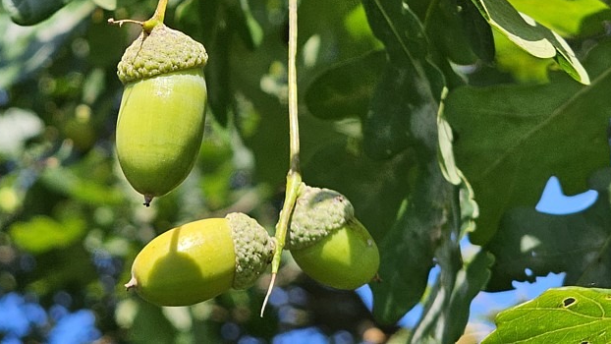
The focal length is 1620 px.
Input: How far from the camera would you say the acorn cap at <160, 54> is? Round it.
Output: 12 in
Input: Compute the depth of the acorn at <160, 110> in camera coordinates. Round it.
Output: 11 in
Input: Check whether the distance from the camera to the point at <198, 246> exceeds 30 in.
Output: No
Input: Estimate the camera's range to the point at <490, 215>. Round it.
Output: 15 in
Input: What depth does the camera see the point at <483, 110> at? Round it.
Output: 15 in
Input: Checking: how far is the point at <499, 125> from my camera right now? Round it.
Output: 15 in
